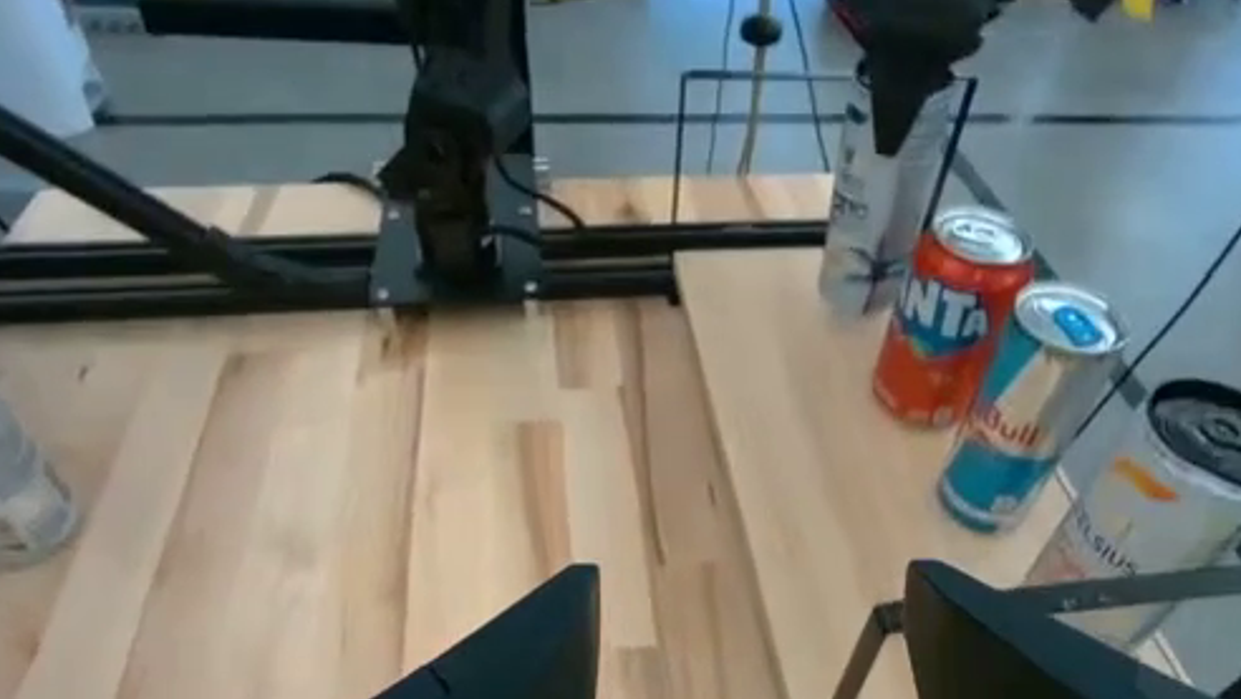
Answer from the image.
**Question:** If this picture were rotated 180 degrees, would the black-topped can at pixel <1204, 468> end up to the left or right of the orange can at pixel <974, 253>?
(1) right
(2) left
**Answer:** (2) left

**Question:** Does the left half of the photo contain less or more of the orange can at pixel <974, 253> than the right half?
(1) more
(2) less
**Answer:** (2) less

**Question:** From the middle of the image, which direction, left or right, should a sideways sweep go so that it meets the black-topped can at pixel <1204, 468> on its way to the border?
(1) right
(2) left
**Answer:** (1) right

